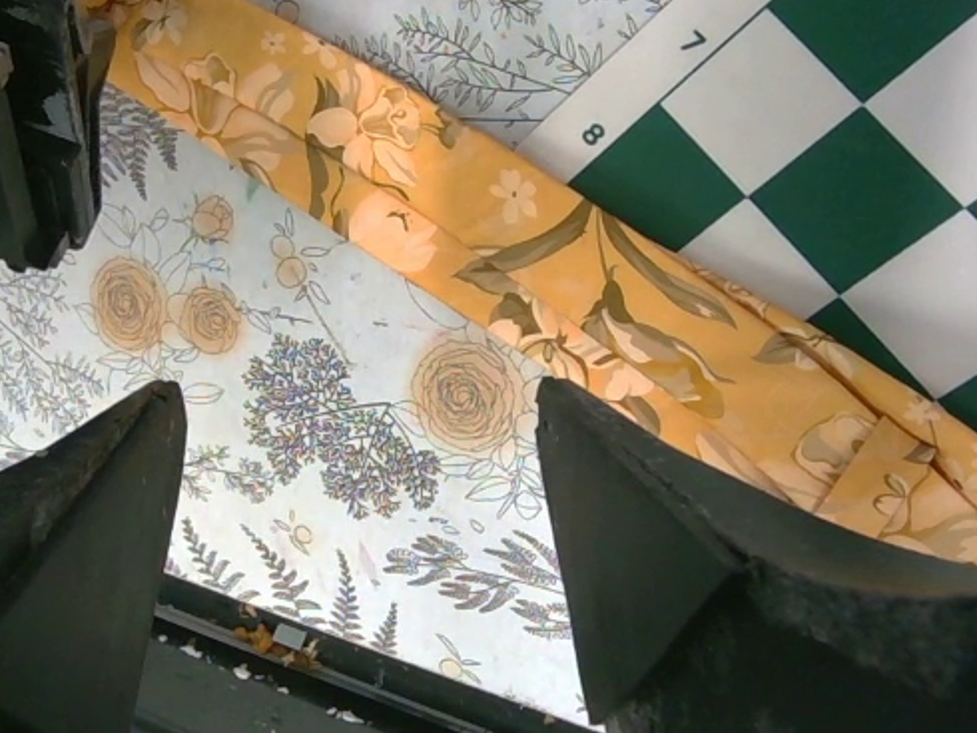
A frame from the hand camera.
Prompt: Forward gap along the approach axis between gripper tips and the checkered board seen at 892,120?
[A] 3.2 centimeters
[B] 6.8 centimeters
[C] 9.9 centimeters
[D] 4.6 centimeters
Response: C

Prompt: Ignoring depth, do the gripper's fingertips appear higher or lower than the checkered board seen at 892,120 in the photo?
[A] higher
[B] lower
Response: B

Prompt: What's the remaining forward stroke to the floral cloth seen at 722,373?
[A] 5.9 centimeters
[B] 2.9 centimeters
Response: A

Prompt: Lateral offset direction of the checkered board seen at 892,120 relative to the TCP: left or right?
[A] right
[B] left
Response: A

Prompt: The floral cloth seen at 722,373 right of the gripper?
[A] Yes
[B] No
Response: A

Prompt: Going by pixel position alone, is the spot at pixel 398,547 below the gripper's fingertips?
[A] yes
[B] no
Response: A

